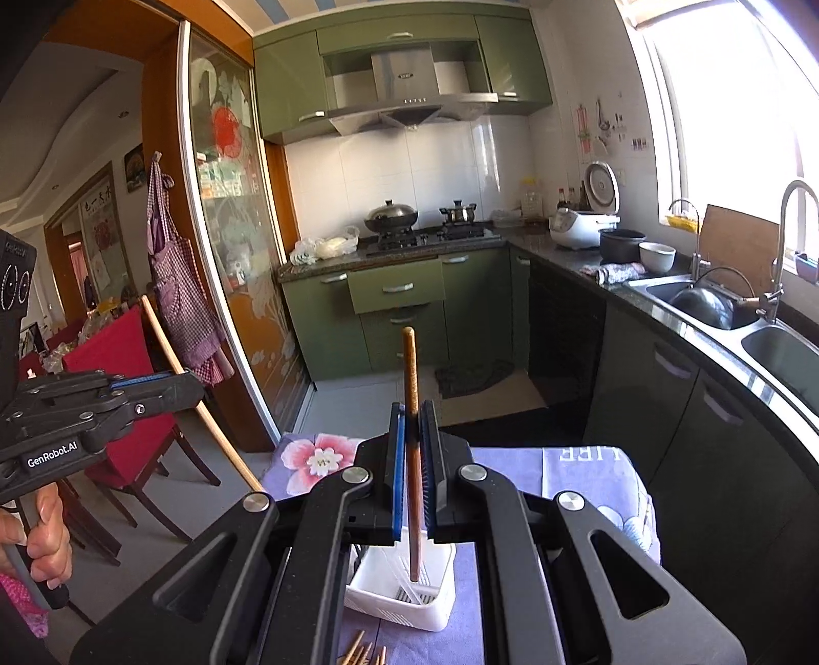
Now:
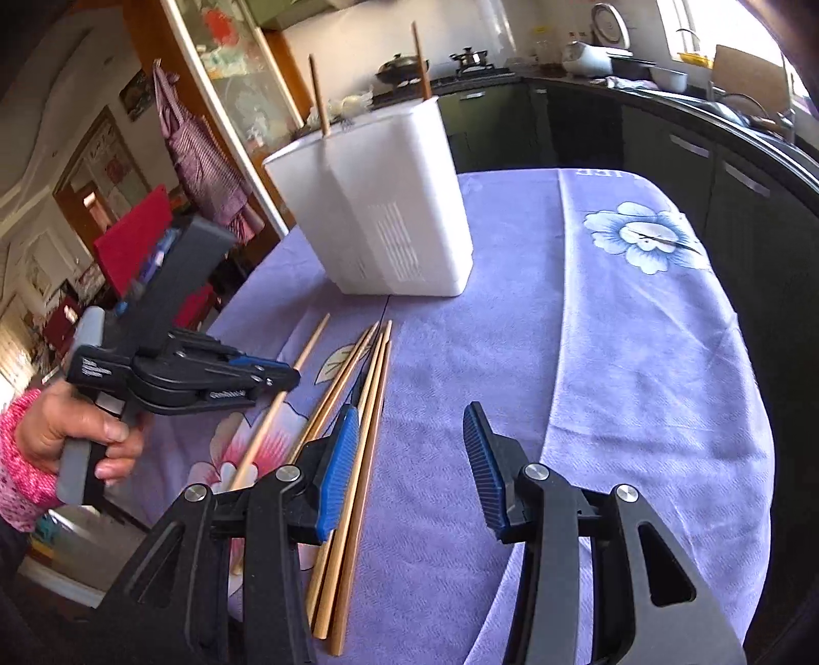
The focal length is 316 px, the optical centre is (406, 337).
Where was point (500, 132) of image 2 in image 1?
[477, 299]
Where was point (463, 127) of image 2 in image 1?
[443, 293]
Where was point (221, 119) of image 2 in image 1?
[205, 250]
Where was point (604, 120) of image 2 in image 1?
[587, 314]
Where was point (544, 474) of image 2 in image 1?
on the gripper
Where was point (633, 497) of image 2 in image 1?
on the gripper
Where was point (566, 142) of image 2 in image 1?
[543, 321]
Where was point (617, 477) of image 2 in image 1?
out of view
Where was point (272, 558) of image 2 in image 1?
on the gripper
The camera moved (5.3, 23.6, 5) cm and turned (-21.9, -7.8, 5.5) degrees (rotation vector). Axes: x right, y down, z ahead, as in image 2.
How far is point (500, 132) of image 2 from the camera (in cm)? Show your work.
Match in image 1: (477, 299)
Lens distortion: too large to triangulate
Estimated depth: about 137.9 cm
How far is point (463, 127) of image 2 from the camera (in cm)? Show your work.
Match in image 1: (443, 293)
Lens distortion: too large to triangulate
Estimated depth: about 130.8 cm
